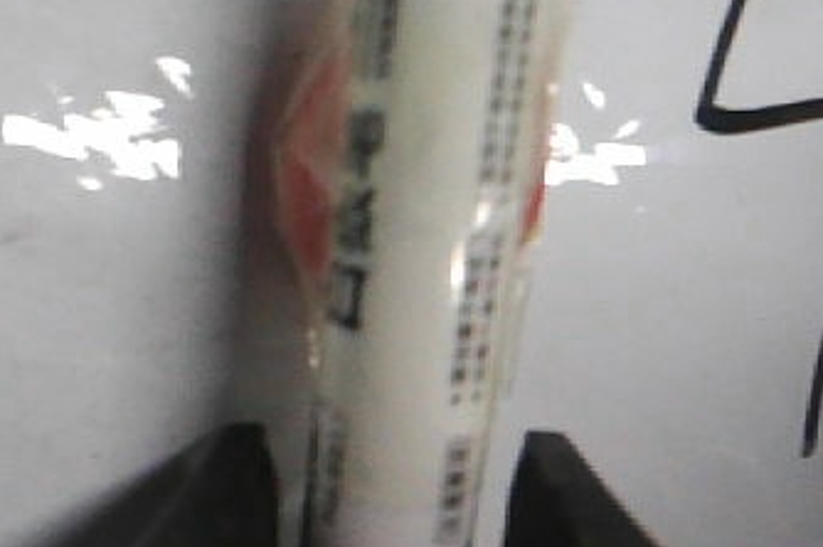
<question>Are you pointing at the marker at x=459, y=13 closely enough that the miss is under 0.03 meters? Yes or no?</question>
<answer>No.</answer>
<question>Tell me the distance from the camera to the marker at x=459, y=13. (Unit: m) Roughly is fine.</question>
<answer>Around 0.10 meters.</answer>
